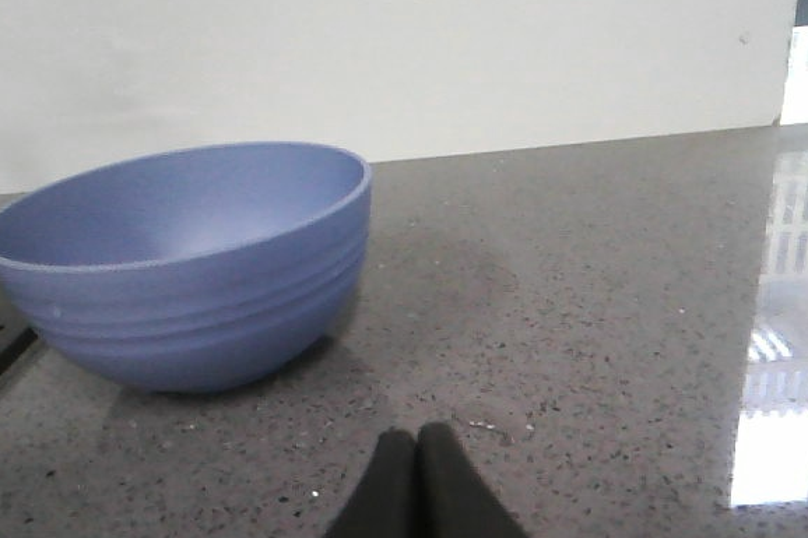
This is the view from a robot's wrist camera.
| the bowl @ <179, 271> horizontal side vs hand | left |
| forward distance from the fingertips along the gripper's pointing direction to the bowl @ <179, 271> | 10 cm |
